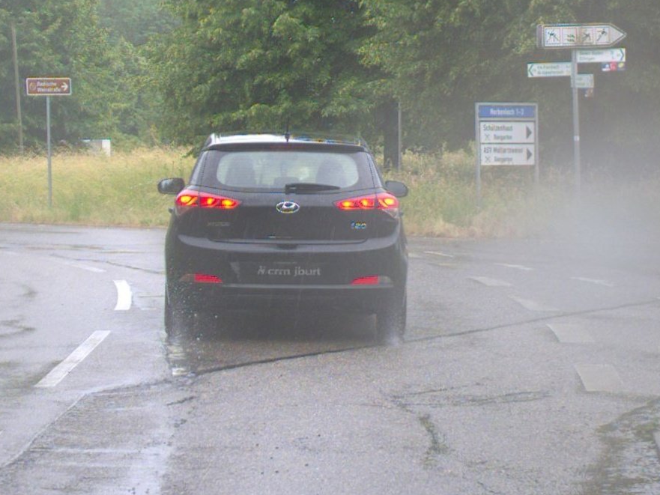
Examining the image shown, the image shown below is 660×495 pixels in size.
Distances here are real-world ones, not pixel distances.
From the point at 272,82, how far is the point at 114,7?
22.4 metres

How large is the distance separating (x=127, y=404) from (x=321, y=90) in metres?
35.2

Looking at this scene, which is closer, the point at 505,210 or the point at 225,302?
the point at 225,302

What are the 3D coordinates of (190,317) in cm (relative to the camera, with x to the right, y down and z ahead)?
(-94, 47, 1736)

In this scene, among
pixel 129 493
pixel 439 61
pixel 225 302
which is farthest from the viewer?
pixel 439 61

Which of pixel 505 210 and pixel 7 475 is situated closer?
pixel 7 475

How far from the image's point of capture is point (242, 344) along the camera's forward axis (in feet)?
57.4

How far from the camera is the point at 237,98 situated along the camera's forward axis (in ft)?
166

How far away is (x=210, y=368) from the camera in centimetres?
1655

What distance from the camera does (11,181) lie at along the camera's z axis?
191ft

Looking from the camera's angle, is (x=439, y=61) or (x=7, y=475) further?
(x=439, y=61)

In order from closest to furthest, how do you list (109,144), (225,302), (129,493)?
(129,493) < (225,302) < (109,144)

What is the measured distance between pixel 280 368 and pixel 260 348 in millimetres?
1374

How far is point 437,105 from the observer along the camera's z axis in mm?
42625

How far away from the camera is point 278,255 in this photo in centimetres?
1725

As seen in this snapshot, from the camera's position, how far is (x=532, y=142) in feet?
123

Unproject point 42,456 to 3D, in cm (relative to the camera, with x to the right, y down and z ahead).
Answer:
(-138, 99, 1230)

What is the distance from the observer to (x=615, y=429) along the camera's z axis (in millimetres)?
13568

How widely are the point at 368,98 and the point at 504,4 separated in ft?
26.9

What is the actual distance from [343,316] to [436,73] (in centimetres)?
2504

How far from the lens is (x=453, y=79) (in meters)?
42.1

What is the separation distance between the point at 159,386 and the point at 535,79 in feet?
87.7

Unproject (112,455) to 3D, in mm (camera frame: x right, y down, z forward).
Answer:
(-1047, 998, 12406)
